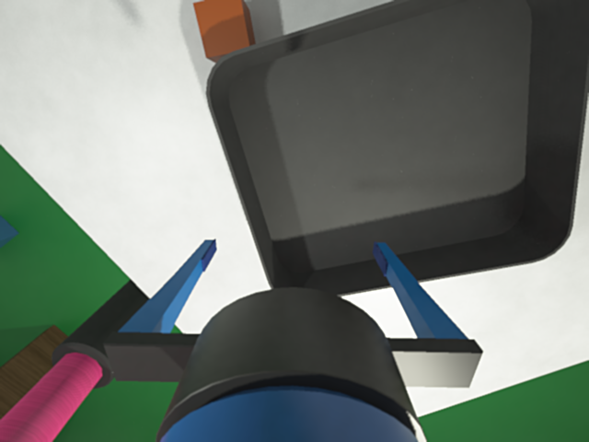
Check if the block at pixel [224, 27] is closer to camera than the bin at pixel [408, 139]. Return a boolean.
True

Depth reading at the surface at [182, 180], in centimeters? A rough figure will do. Just the number.
30

How much is the distance from the block at pixel [224, 27] to the surface at [554, 141], in centimeters? A rough figure will do. Just the number.
29

